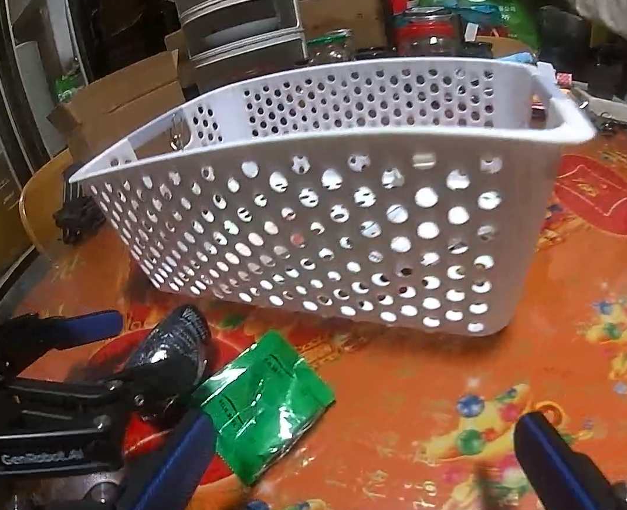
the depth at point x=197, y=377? 18.5 centimetres.
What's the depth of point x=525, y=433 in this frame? 8.5 centimetres.
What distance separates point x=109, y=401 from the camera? 12.4 centimetres.
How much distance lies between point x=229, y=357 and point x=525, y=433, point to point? 18.1 centimetres.
